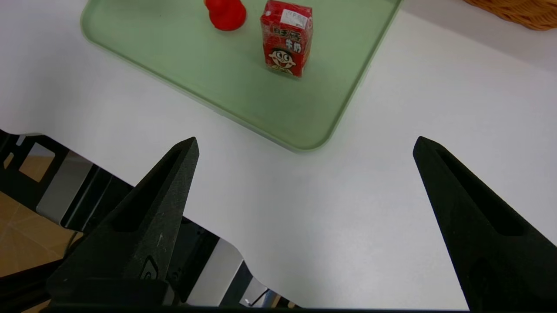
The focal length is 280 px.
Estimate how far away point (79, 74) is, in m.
0.392
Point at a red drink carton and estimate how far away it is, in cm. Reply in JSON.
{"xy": [287, 18], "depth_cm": 27.3}
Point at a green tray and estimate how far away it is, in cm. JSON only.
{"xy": [159, 33], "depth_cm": 38.4}
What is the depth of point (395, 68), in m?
0.355
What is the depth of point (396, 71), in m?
0.355
